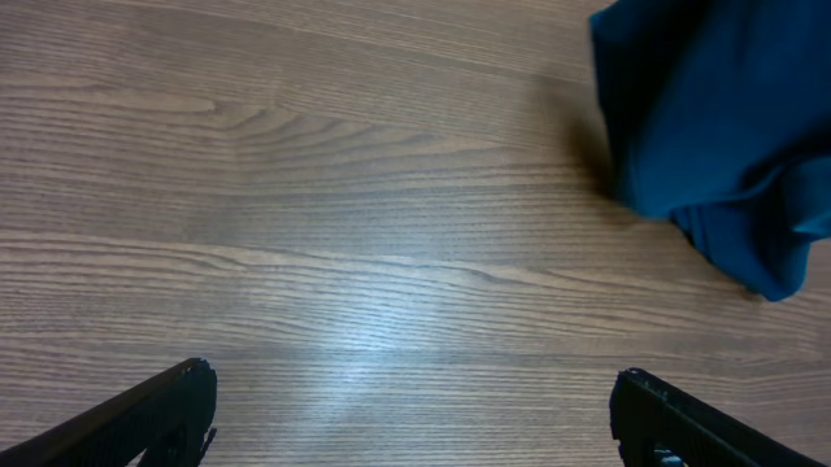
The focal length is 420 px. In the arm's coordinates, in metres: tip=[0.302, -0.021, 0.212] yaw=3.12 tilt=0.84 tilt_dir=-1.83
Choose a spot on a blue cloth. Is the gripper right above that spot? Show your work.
Blue cloth: at (714, 66)
Going straight down, the gripper lands at: (331, 385)
Error right in the image ~ 0.237 m
Error up in the image ~ 0.214 m
Image right, in the arm's axes = (cos(yaw), sin(yaw)) = (cos(3.12), sin(3.12)) = (-1.000, 0.022)
Image up, in the arm's axes = (-sin(yaw), cos(yaw)) = (-0.022, -1.000)
Move = error right * image right + error up * image up = 0.237 * (-1.000, 0.022) + 0.214 * (-0.022, -1.000) = (-0.242, -0.209) m
Goal = tip + move = (0.302, -0.021) + (-0.242, -0.209) = (0.060, -0.230) m
Length of the move = sqrt((-0.242)**2 + (-0.209)**2) = 0.320 m
Lined up (within 0.02 m)? 0.320 >= 0.02, so no
